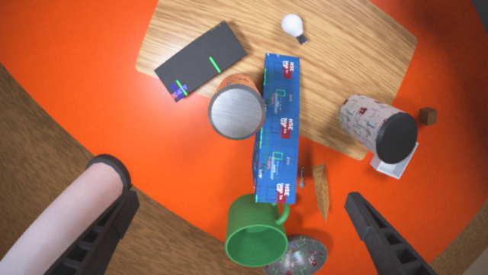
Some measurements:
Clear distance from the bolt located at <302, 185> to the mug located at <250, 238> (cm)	3.4
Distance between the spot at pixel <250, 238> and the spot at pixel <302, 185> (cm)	13.9
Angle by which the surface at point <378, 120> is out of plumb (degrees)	0
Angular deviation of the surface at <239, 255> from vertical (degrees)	0
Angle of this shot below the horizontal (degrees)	70
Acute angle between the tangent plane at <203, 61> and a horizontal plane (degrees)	0
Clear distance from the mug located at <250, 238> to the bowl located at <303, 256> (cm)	0.5
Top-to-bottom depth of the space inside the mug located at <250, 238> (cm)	8.1
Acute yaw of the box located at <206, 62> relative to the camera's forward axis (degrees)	61
